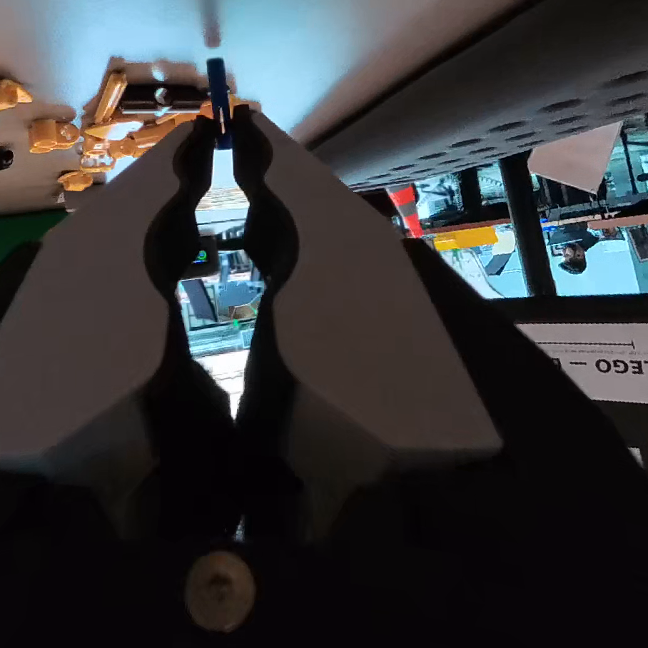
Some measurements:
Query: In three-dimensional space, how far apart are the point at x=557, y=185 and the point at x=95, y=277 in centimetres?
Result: 422.5 centimetres
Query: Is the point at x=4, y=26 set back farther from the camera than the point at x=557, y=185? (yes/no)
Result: no
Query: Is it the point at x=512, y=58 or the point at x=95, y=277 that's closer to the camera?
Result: the point at x=95, y=277
